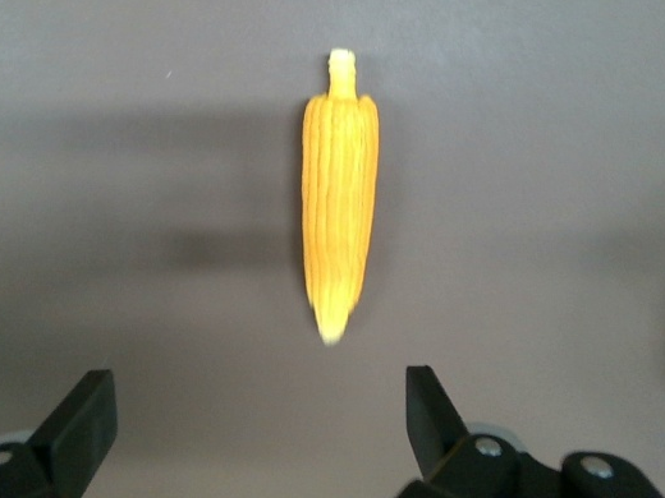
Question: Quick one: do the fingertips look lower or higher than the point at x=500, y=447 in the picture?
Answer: higher

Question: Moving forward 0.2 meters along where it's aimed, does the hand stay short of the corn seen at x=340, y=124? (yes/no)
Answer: no

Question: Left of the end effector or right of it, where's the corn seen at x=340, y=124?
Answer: right

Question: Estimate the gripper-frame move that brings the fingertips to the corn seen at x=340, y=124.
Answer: right 0.040 meters / up 0.085 meters / forward 0.145 meters

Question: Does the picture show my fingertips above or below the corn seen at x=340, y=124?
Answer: below

